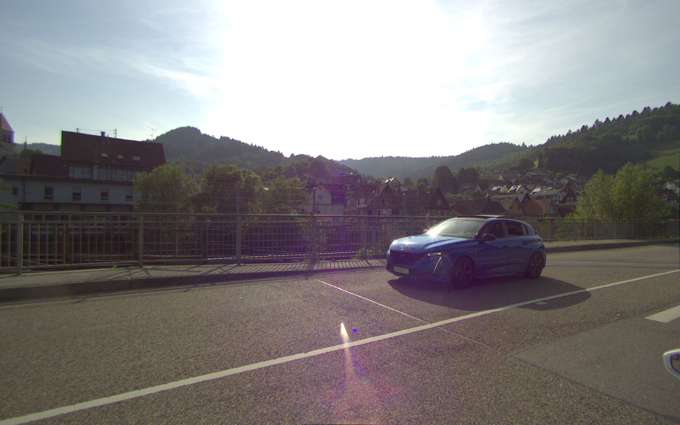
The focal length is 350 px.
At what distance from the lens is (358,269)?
29.7 ft

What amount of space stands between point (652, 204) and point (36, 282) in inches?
1215

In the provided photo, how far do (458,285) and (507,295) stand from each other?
1037mm

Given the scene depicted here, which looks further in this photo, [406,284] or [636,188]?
[636,188]

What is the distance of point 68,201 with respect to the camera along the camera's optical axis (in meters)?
49.6

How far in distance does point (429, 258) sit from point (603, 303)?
3.22m

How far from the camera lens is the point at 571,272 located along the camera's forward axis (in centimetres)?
920

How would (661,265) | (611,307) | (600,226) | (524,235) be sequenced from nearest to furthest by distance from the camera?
(611,307) → (524,235) → (661,265) → (600,226)

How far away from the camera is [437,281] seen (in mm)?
7640

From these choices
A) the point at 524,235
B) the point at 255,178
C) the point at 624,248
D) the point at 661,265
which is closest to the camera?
the point at 524,235

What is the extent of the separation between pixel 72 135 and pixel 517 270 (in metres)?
69.8

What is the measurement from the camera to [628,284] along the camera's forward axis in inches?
308

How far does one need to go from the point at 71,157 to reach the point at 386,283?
64079 millimetres

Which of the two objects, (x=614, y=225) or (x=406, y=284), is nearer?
(x=406, y=284)

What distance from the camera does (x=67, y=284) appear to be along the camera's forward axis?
19.8 feet

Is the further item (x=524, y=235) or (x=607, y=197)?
(x=607, y=197)

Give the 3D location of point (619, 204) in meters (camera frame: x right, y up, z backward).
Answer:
(17.92, 0.68, -22.60)

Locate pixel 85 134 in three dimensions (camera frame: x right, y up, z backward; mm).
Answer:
(-43011, 12949, -58386)

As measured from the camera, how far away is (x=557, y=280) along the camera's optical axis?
317 inches

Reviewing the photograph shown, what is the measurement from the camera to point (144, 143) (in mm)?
63623

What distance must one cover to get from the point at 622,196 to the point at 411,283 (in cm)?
2288

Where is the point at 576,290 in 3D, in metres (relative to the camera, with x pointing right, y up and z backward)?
(4.72, -1.47, -7.04)

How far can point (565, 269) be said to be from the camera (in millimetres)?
9644
